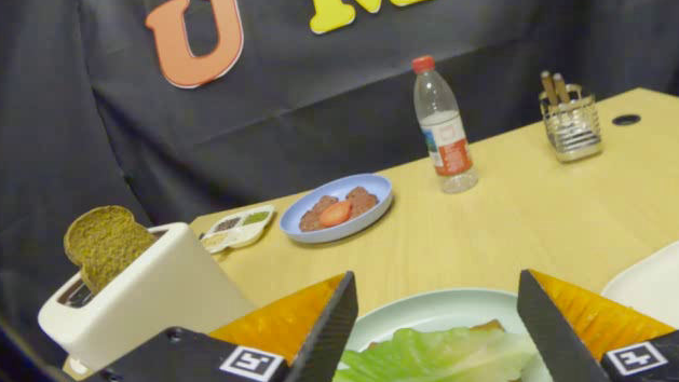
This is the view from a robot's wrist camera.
Q: Of the two, pixel x=639, y=303 and pixel x=431, y=268, which is closest to the camera?
A: pixel x=639, y=303
Q: Out of pixel x=545, y=201 and pixel x=436, y=228, which is closer in?
A: pixel x=545, y=201
Q: In this picture, how far from the camera is pixel x=201, y=159?
A: approximately 92.6 centimetres
Q: Checking: how far is pixel x=431, y=268 from pixel x=545, y=201?
A: approximately 17.8 centimetres
Q: what depth is pixel x=613, y=336 at
A: approximately 7.3 centimetres
Q: How long would a straight line from pixel x=639, y=303 to pixel x=651, y=18 be?
A: approximately 91.2 centimetres
Q: i need the depth for pixel x=651, y=18
A: approximately 51.8 centimetres
